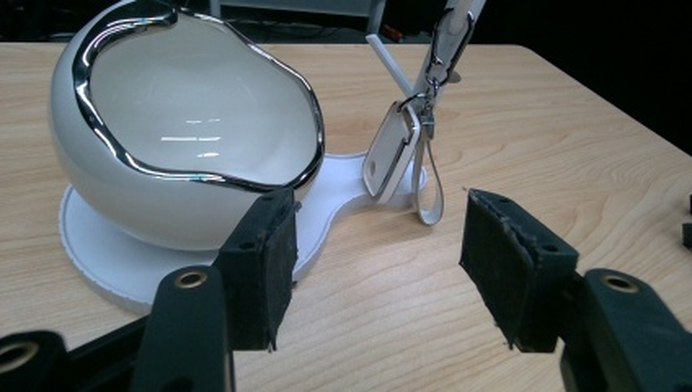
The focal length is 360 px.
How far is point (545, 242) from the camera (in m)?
0.073
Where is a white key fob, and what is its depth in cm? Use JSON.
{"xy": [392, 149], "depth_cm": 24.2}
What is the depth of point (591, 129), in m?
0.458
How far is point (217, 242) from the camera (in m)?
0.179
